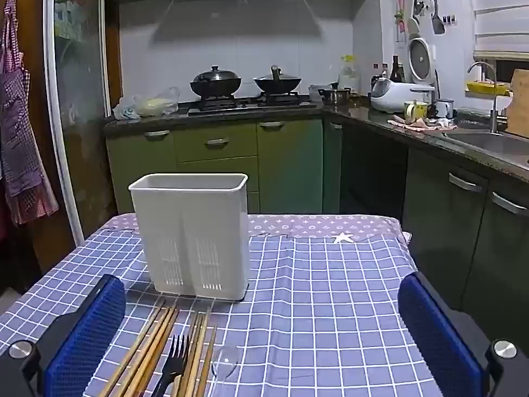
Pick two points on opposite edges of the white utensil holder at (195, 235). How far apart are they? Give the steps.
Actual size ≈ 16.7 cm
Edge pixels: (188, 173), (188, 296)
Size in pixels = 296 - 173 = 123 px
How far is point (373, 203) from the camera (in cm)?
141.3
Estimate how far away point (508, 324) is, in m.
0.618
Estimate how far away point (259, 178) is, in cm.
199.5
